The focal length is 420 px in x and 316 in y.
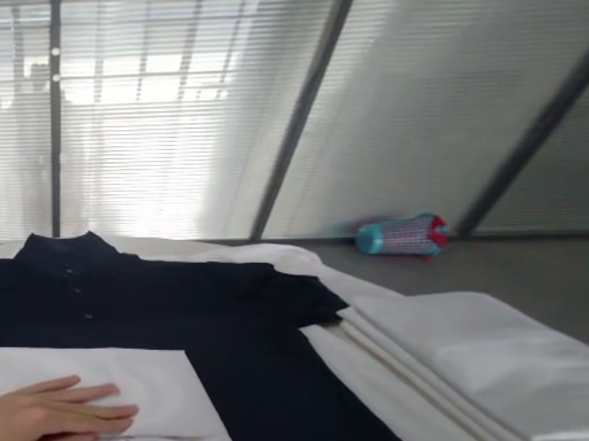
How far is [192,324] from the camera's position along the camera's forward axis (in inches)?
20.03

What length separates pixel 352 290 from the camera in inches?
27.89

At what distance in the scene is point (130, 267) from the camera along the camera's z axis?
2.048ft

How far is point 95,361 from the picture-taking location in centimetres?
37.5

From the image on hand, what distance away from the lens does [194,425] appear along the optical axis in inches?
13.42

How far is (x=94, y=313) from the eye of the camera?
0.482 m

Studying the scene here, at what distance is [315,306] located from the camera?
0.622m

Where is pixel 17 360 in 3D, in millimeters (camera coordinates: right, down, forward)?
(-225, 169, 338)

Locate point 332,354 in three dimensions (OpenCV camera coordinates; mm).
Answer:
(47, 181, 519)

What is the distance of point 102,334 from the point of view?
44.1cm

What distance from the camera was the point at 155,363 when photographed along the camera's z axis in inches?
15.90

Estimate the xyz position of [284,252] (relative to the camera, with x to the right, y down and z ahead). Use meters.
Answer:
(-0.004, 0.057, 0.726)
